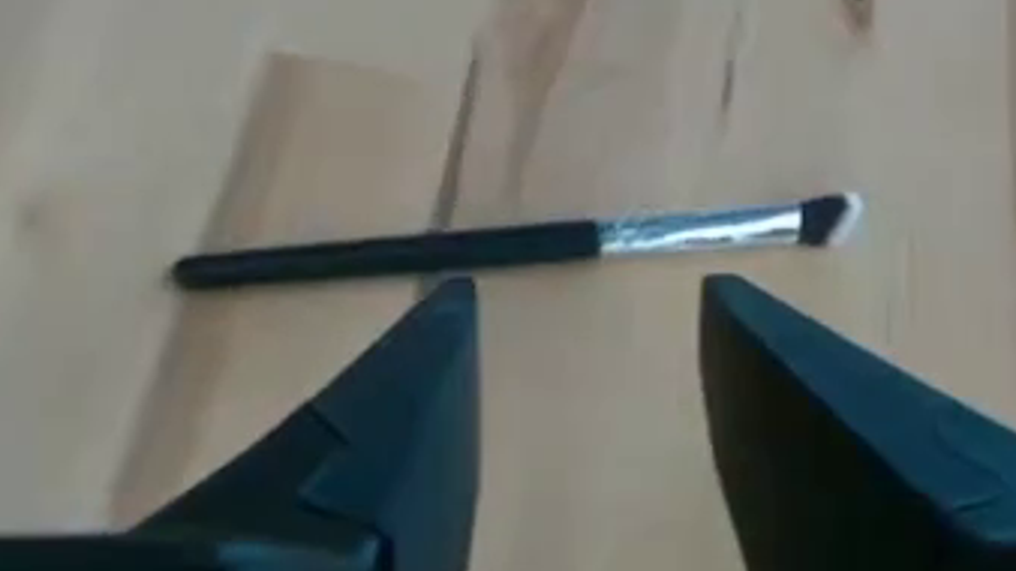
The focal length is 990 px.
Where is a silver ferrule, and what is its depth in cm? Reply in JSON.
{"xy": [765, 226], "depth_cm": 20.4}
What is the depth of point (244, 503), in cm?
6.0
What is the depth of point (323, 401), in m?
0.076
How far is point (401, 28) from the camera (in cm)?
22.1
